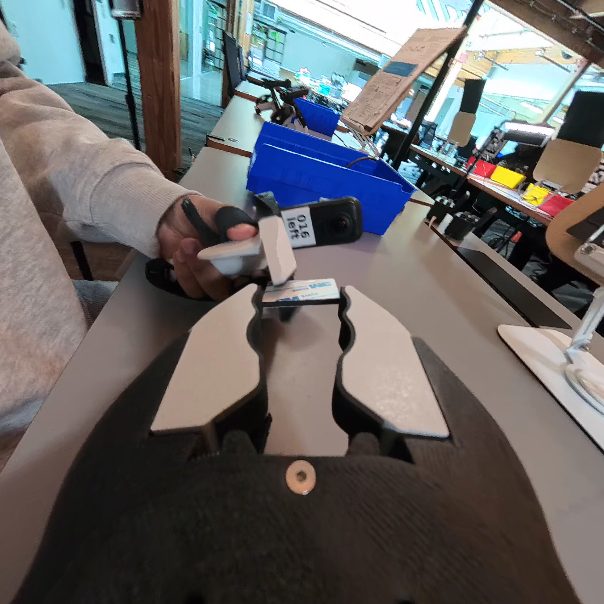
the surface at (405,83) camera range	100 centimetres.
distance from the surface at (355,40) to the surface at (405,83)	573 centimetres.
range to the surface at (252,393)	7 centimetres.
